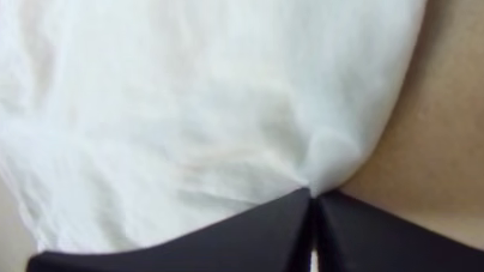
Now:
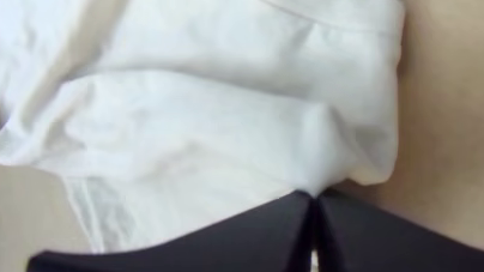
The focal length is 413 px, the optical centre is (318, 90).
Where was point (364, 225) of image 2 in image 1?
on the gripper
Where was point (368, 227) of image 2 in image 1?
on the gripper
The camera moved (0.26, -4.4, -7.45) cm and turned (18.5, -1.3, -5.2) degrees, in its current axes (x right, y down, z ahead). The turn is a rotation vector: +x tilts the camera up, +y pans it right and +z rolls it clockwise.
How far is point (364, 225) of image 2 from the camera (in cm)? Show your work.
Match in image 1: it moves with the camera, so can't triangulate
Estimated depth ~ 7.0 cm
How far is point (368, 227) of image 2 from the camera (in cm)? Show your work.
Match in image 1: it moves with the camera, so can't triangulate
Estimated depth ~ 7.0 cm
